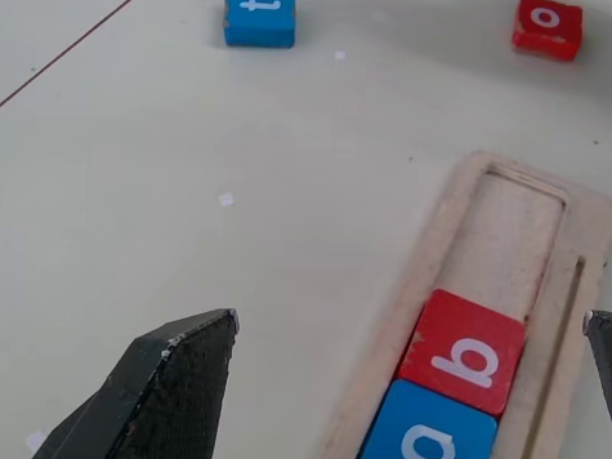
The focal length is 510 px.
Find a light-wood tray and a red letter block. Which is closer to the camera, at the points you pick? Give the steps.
Light-wood tray: pixel (516, 237), depth ≈ 17.3 cm
Red letter block: pixel (548, 25), depth ≈ 22.7 cm
Compare the depths: 17.3 < 22.7
Closer: light-wood tray
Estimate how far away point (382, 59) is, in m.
0.210
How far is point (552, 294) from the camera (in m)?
0.163
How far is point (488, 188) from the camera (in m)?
0.182
